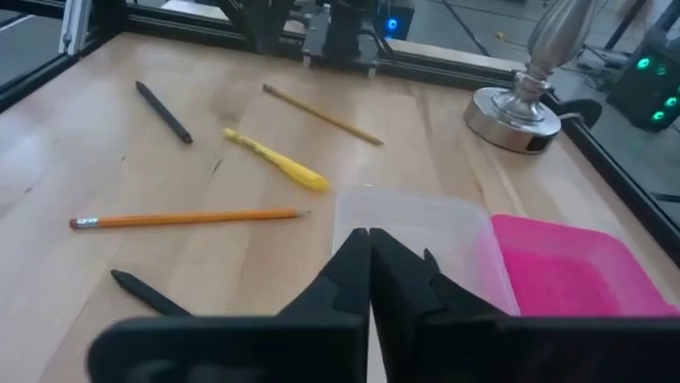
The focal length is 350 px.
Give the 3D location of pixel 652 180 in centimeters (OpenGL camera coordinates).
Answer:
(193.5, 6.3, -210.5)

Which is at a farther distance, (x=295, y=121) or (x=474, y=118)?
(x=474, y=118)

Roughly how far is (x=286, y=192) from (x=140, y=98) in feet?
0.761

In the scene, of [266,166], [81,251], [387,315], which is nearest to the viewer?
[387,315]

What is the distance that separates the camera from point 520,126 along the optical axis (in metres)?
0.452

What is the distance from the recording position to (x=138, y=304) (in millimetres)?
233

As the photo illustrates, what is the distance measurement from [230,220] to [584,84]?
3.816 meters

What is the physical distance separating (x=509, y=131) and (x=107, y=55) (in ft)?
1.829

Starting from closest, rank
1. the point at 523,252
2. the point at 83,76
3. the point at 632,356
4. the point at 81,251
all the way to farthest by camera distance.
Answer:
the point at 632,356 < the point at 81,251 < the point at 523,252 < the point at 83,76

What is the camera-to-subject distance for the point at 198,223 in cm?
29.1

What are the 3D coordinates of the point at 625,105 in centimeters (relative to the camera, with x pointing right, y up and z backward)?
(228.2, 67.6, -272.2)

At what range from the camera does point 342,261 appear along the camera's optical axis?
3.20 inches

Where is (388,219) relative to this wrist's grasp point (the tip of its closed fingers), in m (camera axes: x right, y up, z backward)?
(0.034, -0.008, -0.210)

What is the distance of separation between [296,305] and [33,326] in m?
0.245

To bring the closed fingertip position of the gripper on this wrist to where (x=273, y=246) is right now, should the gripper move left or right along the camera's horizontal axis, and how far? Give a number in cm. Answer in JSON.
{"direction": "left", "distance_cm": 6.6}

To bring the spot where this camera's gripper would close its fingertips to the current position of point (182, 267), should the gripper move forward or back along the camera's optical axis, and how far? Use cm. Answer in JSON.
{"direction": "forward", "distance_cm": 14.9}

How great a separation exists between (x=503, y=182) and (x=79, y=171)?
44.4 centimetres

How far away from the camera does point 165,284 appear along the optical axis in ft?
0.808

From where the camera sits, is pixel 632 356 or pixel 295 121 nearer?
pixel 632 356

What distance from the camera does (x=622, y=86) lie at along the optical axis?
9.051 feet

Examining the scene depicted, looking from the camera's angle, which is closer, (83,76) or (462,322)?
(462,322)

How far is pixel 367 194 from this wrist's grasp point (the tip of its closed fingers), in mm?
200

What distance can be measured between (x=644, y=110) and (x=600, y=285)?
3.164m

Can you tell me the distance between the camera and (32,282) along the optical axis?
0.759 feet

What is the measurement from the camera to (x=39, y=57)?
435mm

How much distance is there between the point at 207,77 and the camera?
1.559 feet

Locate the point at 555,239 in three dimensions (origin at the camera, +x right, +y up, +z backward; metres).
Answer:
(0.201, -0.046, -0.319)
